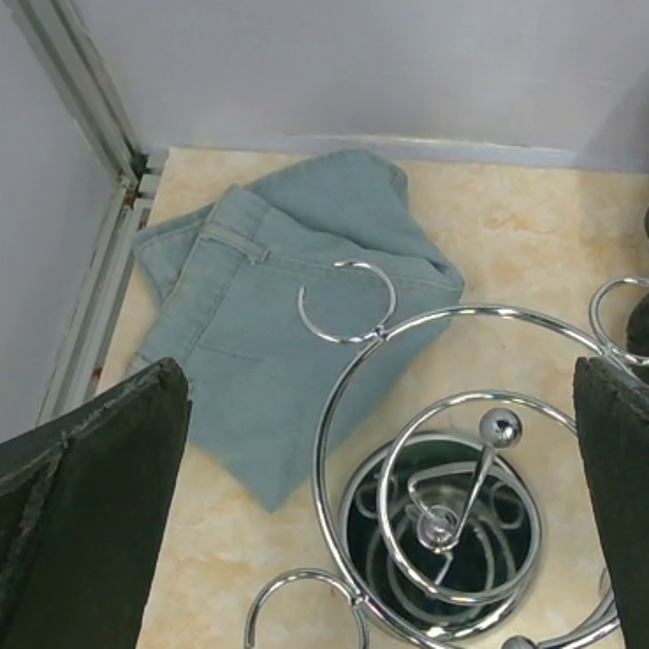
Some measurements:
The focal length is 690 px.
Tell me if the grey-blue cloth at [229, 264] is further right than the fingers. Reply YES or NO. NO
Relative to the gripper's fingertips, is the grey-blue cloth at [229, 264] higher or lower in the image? higher
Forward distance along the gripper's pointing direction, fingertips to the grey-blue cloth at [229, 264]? 296 mm
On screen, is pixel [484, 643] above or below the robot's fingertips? below
